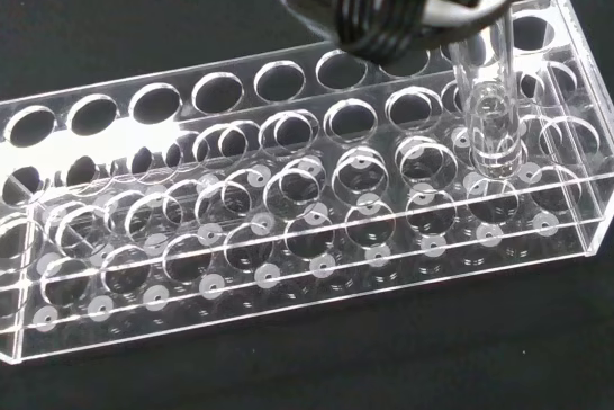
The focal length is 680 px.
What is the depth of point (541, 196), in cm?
28.7
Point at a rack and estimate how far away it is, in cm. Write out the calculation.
Pixel: (336, 225)
Endpoints: (278, 52), (325, 301)
Span in the image = sqrt((325 - 278)^2 + (301 - 52)^2) = 253 px
True span ≈ 10.5 cm
Depth = focal length * true span / span in the image = 680 * 10.5 / 253 = 28.2 cm
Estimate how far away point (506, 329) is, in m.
0.276
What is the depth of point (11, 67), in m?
0.371
